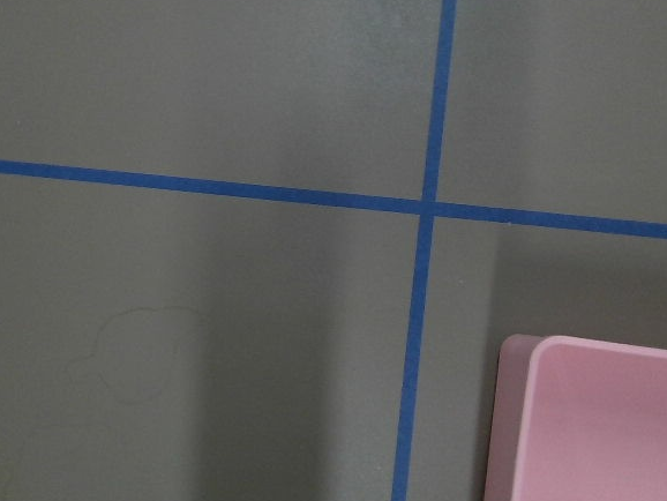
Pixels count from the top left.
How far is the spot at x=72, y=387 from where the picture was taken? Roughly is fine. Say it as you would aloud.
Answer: Thirty-nine centimetres.
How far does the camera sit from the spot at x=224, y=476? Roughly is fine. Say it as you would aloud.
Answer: Thirty-seven centimetres.
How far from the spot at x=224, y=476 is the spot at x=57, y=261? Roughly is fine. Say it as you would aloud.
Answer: Twenty centimetres.
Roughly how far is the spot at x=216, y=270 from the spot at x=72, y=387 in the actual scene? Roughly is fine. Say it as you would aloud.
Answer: Fourteen centimetres.
